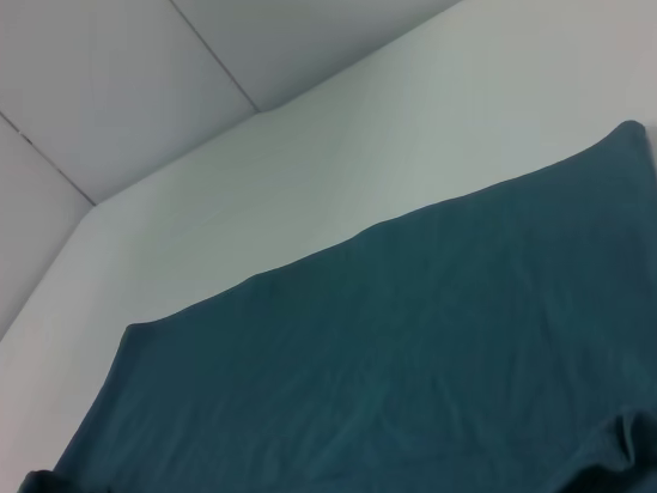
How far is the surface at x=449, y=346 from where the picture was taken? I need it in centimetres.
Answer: In this image, the depth of the surface at x=449, y=346 is roughly 45.4 centimetres.
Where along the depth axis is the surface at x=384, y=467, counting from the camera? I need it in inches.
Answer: Measured from the camera, the surface at x=384, y=467 is 16.3 inches away.
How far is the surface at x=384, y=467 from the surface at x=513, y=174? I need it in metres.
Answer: The surface at x=513, y=174 lies at a distance from the surface at x=384, y=467 of about 0.247 metres.
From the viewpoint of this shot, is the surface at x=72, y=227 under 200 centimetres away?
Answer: yes
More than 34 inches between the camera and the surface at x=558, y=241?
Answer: no
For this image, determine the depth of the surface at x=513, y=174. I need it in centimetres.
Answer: The surface at x=513, y=174 lies at roughly 54.5 centimetres from the camera.
